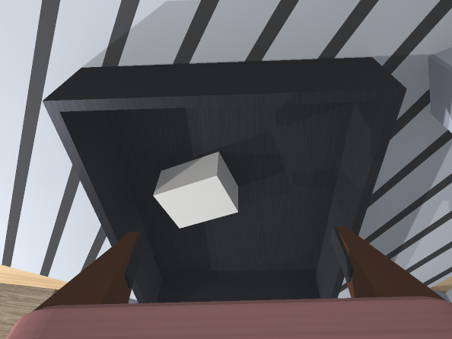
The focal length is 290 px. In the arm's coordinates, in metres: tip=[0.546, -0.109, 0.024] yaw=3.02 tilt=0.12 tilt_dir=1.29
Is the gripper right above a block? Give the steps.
Block: pixel (198, 190)
Going straight down, the gripper lands at: (238, 168)
Error right in the picture ≈ -0.023 m
Error up in the picture ≈ 0.002 m
Picture right, in the arm's axes = (cos(yaw), sin(yaw)) = (cos(3.02), sin(3.02)) = (-0.993, 0.121)
Picture up, in the arm's axes = (-sin(yaw), cos(yaw)) = (-0.121, -0.993)
Move = error right * picture right + error up * picture up = -0.023 * (-0.993, 0.121) + 0.002 * (-0.121, -0.993) = (0.023, -0.005) m
New position = tip + move = (0.546, -0.109) + (0.023, -0.005) = (0.569, -0.114) m
Length of the move = sqrt(0.023^2 + (-0.005)^2) = 0.024 m
Lined up (within 0.02 m)? 0.024 >= 0.02, so no
